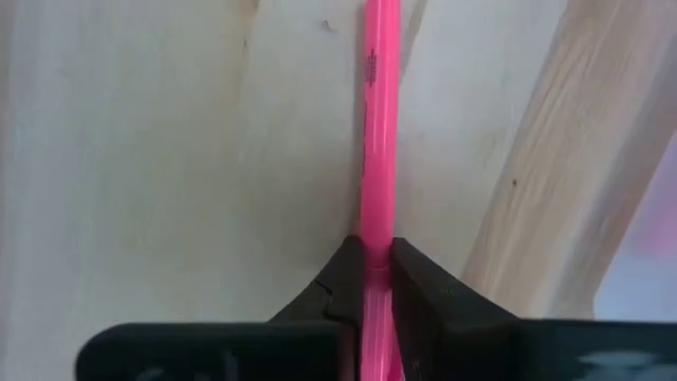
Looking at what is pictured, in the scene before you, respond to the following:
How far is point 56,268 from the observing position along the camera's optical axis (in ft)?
0.300

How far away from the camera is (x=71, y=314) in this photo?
3.76 inches

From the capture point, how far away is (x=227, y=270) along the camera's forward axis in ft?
0.332

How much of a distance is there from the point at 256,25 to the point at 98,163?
0.053 m

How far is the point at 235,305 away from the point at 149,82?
0.067m

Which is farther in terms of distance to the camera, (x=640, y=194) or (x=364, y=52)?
(x=640, y=194)

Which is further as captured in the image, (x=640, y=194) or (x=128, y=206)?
(x=640, y=194)

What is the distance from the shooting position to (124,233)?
93 millimetres

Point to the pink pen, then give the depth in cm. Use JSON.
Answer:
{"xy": [378, 138], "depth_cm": 9.6}

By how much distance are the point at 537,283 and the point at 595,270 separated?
0.025 metres

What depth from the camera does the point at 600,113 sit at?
0.112 m

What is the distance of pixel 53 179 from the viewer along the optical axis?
86mm

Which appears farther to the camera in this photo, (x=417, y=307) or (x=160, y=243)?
(x=160, y=243)

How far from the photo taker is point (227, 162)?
9.3 centimetres

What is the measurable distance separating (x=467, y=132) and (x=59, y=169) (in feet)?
0.366

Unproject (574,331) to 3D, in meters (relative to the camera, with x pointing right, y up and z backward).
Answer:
(0.024, -0.014, -0.035)

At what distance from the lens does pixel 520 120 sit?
10.7cm

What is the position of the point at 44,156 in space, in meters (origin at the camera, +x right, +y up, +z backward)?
(-0.073, 0.009, -0.084)
